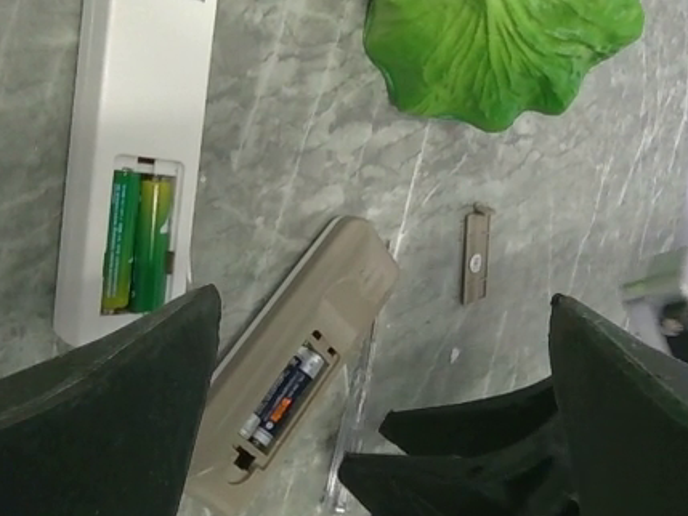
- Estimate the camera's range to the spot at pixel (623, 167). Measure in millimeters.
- around 513 millimeters
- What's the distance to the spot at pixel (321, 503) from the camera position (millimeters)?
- around 320 millimeters
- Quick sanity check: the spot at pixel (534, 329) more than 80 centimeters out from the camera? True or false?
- false
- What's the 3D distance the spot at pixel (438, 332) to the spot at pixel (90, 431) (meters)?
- around 0.29 meters
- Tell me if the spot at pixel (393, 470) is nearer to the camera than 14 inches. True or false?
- true
